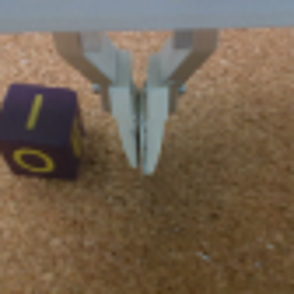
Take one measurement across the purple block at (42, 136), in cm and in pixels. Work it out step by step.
Actual size ≈ 4.5 cm
Edges: (42, 89), (42, 176)
Size in pixels = 176 - 89 = 87 px
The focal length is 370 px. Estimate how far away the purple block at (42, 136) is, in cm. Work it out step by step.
Depth = focal length × actual size / size in pixels = 370 × 4.5 / 87 = 19.1 cm
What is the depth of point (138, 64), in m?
0.248
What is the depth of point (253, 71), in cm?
25.0
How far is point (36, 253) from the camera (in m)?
0.178
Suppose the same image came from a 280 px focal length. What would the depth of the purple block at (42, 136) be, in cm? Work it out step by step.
Depth = focal length × actual size / size in pixels = 280 × 4.5 / 87 = 14.5 cm
